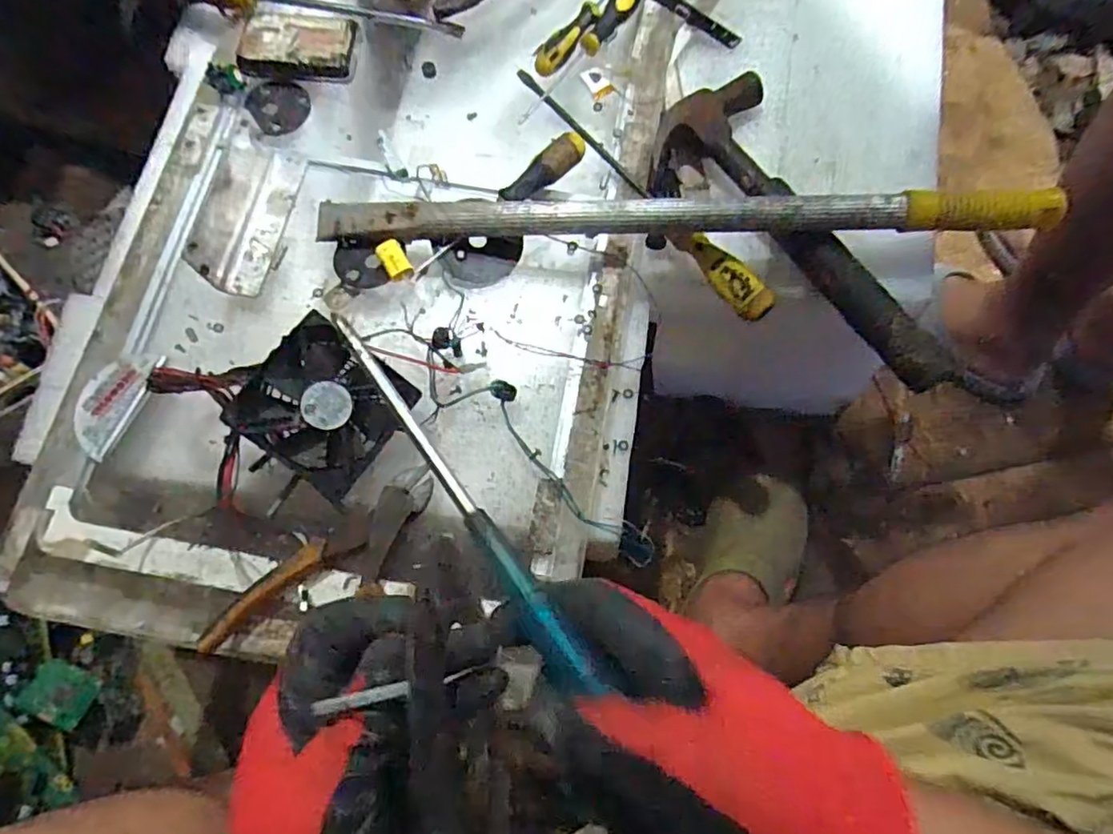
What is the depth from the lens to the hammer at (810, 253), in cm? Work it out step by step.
Opposite edges: (706, 88), (915, 391)
True span parallel to the image plane ≈ 28.7 cm
Span in pixels = √((915 − 706)² + (391 − 88)²) = 368 px
Focal length ≈ 610 px
Depth = focal length × true span ÷ span in pixels = 610 × 28.7 ÷ 368 = 47.6 cm
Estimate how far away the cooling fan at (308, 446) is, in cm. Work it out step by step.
Opposite edges: (237, 368), (337, 504)
True span parallel to the image plane ≈ 11.6 cm
Span in pixels = √((337 − 237)² + (504 − 368)²) = 169 px
Depth = focal length × true span ÷ span in pixels = 610 × 11.6 ÷ 169 = 41.9 cm
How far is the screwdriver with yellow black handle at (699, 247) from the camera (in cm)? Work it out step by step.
Opposite edges: (518, 69), (765, 315)
True span parallel to the image plane ≈ 28.6 cm
Span in pixels = √((765 − 518)² + (315 − 69)²) = 349 px
Depth = focal length × true span ÷ span in pixels = 610 × 28.6 ÷ 349 = 50.0 cm
